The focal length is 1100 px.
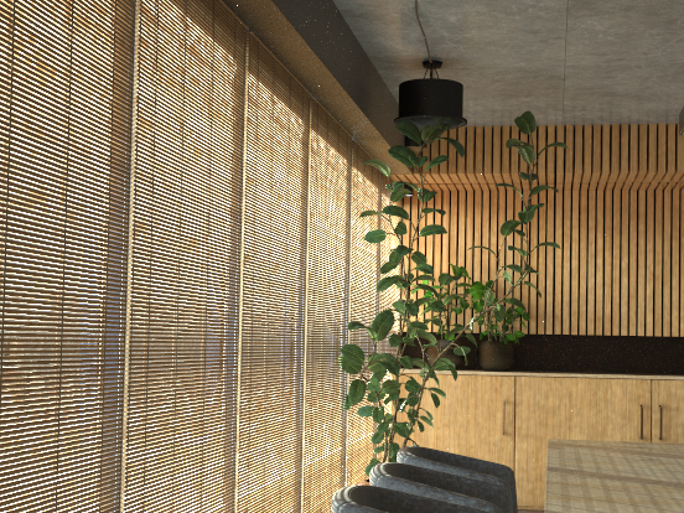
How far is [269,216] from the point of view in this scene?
5967mm

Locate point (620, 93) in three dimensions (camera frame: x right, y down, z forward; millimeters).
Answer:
(2163, -1266, 8546)

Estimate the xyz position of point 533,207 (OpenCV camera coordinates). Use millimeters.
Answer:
(1462, -373, 8373)

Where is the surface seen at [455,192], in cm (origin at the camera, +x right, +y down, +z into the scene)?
(114, -64, 1108)

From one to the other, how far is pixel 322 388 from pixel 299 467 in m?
0.80

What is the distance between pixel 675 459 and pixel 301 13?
3073 mm

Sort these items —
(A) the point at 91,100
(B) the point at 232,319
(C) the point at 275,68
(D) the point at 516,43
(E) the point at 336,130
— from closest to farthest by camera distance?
(A) the point at 91,100 → (B) the point at 232,319 → (C) the point at 275,68 → (D) the point at 516,43 → (E) the point at 336,130

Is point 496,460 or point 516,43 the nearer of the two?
point 516,43

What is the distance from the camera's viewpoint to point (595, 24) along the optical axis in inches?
265

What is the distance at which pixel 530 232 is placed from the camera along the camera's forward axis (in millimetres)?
11100

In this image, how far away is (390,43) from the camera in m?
7.30

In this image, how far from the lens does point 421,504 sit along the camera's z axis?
4.52 m

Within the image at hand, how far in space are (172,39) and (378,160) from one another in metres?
4.14

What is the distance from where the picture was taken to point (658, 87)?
8317mm

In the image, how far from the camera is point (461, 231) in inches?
434

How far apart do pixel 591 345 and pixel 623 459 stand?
17.1ft

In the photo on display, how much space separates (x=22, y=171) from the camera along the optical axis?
321cm

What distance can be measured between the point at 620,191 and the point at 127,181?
7847 millimetres

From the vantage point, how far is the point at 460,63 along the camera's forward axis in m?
7.77

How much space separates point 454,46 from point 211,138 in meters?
2.85

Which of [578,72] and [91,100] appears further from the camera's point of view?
[578,72]

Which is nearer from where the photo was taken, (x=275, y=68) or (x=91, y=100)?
(x=91, y=100)

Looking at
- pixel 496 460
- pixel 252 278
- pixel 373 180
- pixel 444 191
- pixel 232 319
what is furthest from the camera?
pixel 444 191
